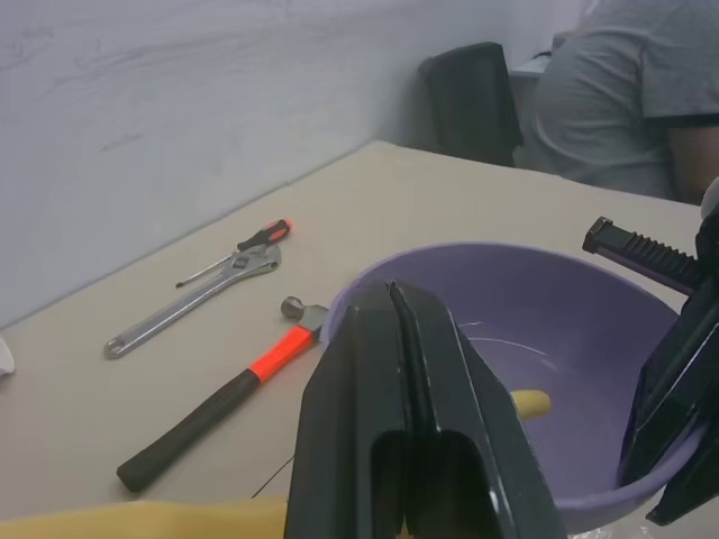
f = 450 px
grey shirt pixel	<622, 91>
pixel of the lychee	No lychee visible
point <132, 38> distance from point <652, 164>	86.2 cm
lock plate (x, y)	Lock plate not found
point-to-point distance point <506, 332>–point <163, 225>	52.5 cm
